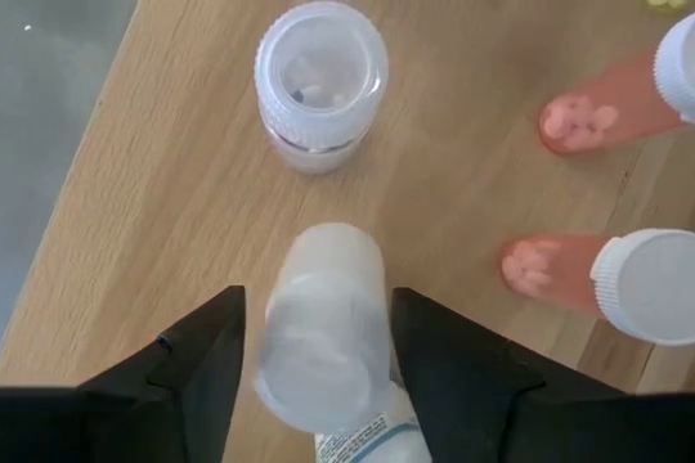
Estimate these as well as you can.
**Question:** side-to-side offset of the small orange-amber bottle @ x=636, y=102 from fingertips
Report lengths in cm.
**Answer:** 8.3 centimeters right

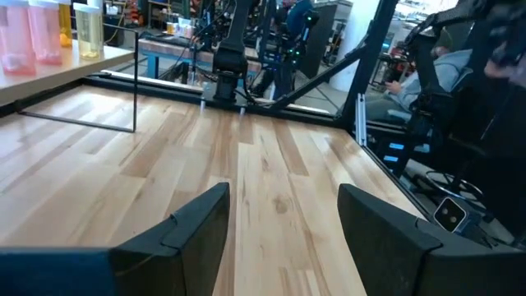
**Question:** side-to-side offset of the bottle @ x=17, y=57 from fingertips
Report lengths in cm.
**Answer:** 22.7 centimeters left

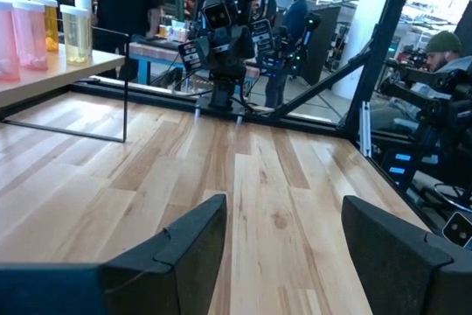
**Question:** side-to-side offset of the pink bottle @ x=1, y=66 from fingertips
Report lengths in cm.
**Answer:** 22.8 centimeters left

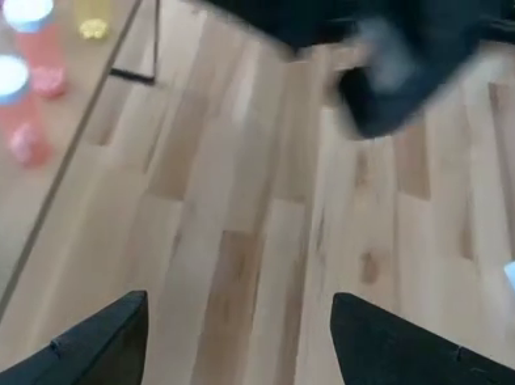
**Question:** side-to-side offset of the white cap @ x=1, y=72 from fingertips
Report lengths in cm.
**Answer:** 11.4 centimeters left

